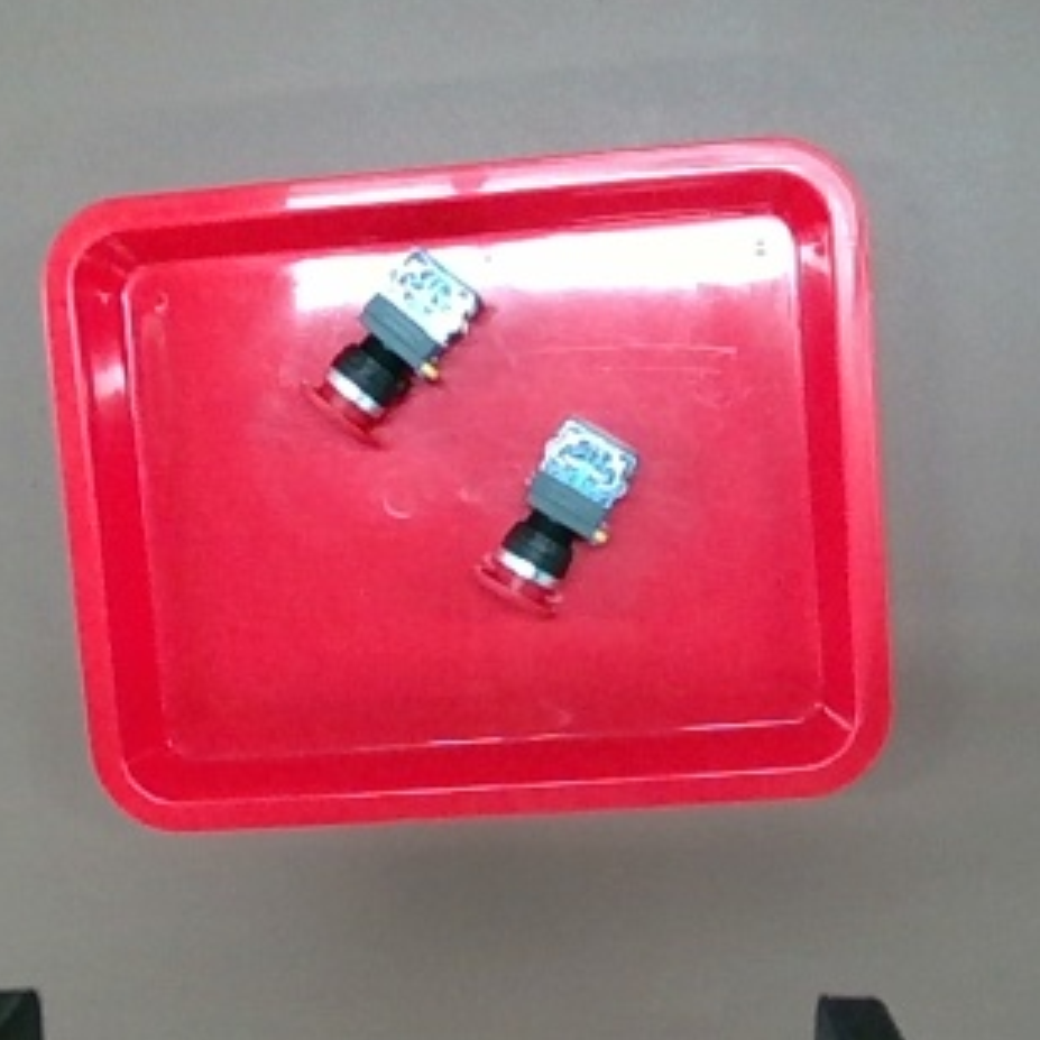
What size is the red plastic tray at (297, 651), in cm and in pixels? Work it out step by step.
Real size ≈ 33.1 cm
Edges: (68, 511), (875, 463)
Size in pixels = √((875 - 68)² + (511 - 463)²) = 808 px
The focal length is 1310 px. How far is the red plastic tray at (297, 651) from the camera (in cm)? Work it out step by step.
Depth = focal length · real size / size in pixels = 1310 · 33.1 / 808 = 53.7 cm
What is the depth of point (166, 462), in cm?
56.4
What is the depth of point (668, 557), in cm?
55.4
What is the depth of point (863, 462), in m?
0.521
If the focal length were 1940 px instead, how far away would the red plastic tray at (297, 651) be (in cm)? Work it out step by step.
Depth = focal length · real size / size in pixels = 1940 · 33.1 / 808 = 79.5 cm
